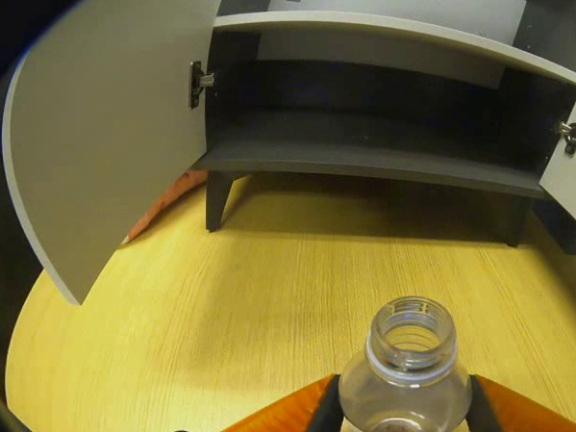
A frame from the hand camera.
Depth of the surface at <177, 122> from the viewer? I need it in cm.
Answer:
27.8cm
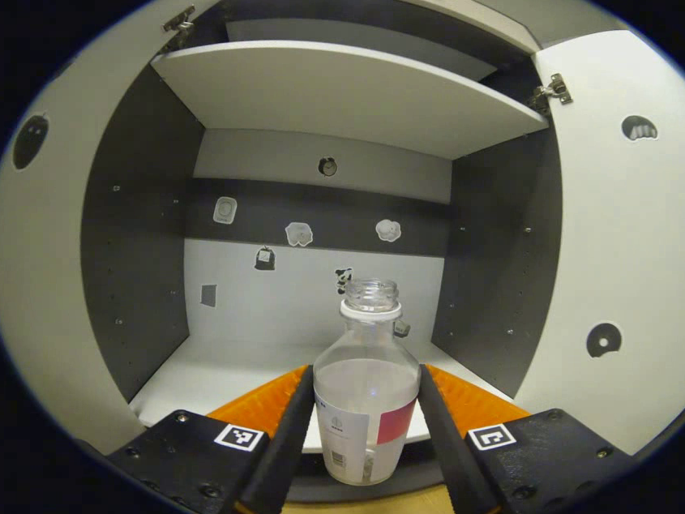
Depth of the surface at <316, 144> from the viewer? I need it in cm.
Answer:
41.8cm
